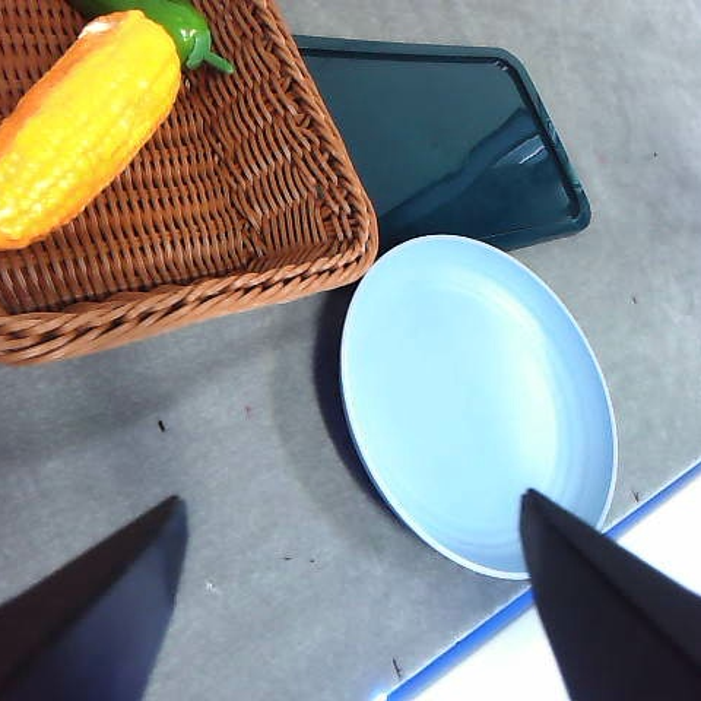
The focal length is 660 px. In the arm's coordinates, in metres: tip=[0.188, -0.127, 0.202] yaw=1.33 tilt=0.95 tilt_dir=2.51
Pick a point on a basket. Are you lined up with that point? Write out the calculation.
Basket: pixel (238, 212)
Spot straight below the gripper: (139, 621)
Gap right in the image ≈ 0.017 m
Gap up in the image ≈ 0.199 m
Image right, in the arm's axes = (cos(yaw), sin(yaw)) = (cos(1.33), sin(1.33)) = (0.238, 0.971)
Image up, in the arm's axes = (-sin(yaw), cos(yaw)) = (-0.971, 0.238)
Move = gap right · image right + gap up · image up = 0.017 · (0.238, 0.971) + 0.199 · (-0.971, 0.238) = (-0.189, 0.064) m
Target = tip + move = (0.188, -0.127) + (-0.189, 0.064) = (-0.001, -0.063) m
Length of the move = √((-0.189)² + 0.064²) = 0.200 m
Lined up (within 0.02 m)? 0.200 ≥ 0.02, so no
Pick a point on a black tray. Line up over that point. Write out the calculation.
Black tray: pixel (456, 149)
Spot straight below the gripper: (139, 621)
Gap right in the image ≈ 0.171 m
Gap up in the image ≈ 0.319 m
Image right, in the arm's axes = (cos(yaw), sin(yaw)) = (cos(1.33), sin(1.33)) = (0.238, 0.971)
Image up, in the arm's axes = (-sin(yaw), cos(yaw)) = (-0.971, 0.238)
Move = gap right · image right + gap up · image up = 0.171 · (0.238, 0.971) + 0.319 · (-0.971, 0.238) = (-0.269, 0.242) m
Target = tip + move = (0.188, -0.127) + (-0.269, 0.242) = (-0.081, 0.115) m
Length of the move = √((-0.269)² + 0.242²) = 0.362 m
Already lined up (within 0.02 m)? 0.362 ≥ 0.02, so no
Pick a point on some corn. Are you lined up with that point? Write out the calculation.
Corn: pixel (73, 132)
Spot straight below the gripper: (139, 621)
Gap right in the image ≈ -0.066 m
Gap up in the image ≈ 0.170 m
Image right, in the arm's axes = (cos(yaw), sin(yaw)) = (cos(1.33), sin(1.33)) = (0.238, 0.971)
Image up, in the arm's axes = (-sin(yaw), cos(yaw)) = (-0.971, 0.238)
Move = gap right · image right + gap up · image up = -0.066 · (0.238, 0.971) + 0.170 · (-0.971, 0.238) = (-0.181, -0.024) m
Target = tip + move = (0.188, -0.127) + (-0.181, -0.024) = (0.007, -0.151) m
Length of the move = √((-0.181)² + (-0.024)²) = 0.183 m
Lined up (within 0.02 m)? 0.183 ≥ 0.02, so no
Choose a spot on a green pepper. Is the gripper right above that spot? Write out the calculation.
Green pepper: pixel (174, 22)
Spot straight below the gripper: (139, 621)
Gap right in the image ≈ -0.036 m (measured parallel to the ground, though from here the point appears right of the landing spot)
Gap up in the image ≈ 0.259 m
Image right, in the arm's axes = (cos(yaw), sin(yaw)) = (cos(1.33), sin(1.33)) = (0.238, 0.971)
Image up, in the arm's axes = (-sin(yaw), cos(yaw)) = (-0.971, 0.238)
Move = gap right · image right + gap up · image up = -0.036 · (0.238, 0.971) + 0.259 · (-0.971, 0.238) = (-0.260, 0.027) m
Target = tip + move = (0.188, -0.127) + (-0.260, 0.027) = (-0.072, -0.100) m
Length of the move = √((-0.260)² + 0.027²) = 0.261 m
Lined up (within 0.02 m)? 0.261 ≥ 0.02, so no
